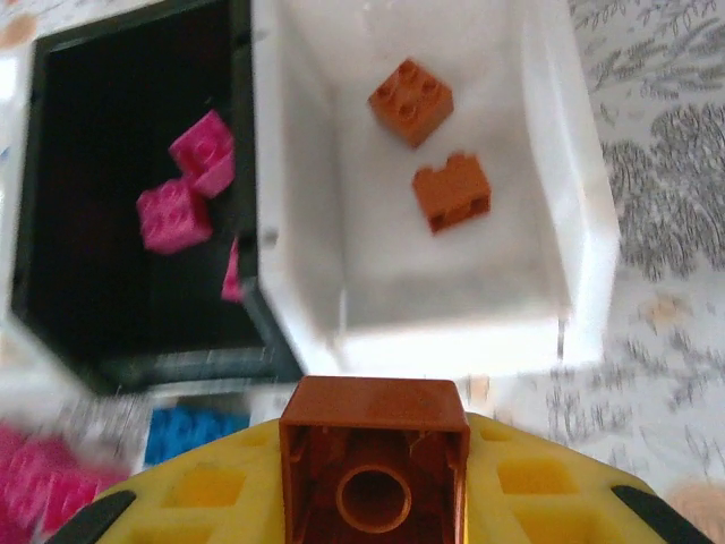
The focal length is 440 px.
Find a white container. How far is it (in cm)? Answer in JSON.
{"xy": [500, 295], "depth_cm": 21.3}
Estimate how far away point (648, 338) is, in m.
0.196
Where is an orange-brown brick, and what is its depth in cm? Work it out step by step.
Position in the image: (454, 193)
Edges: (419, 204), (485, 177)
Apparent span = √((485 − 419)² + (204 − 177)²) = 71 px
Physical span ≈ 3.1 cm
Distance = focal length × physical span / apparent span = 440 × 3.1 / 71 = 19.2 cm
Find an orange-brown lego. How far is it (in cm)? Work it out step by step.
Position in the image: (374, 448)
Edges: (282, 460), (466, 460)
Apparent span = 466 − 282 = 184 px
Physical span ≈ 3.0 cm
Distance = focal length × physical span / apparent span = 440 × 3.0 / 184 = 7.2 cm
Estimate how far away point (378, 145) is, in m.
0.243
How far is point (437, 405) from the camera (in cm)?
7.8
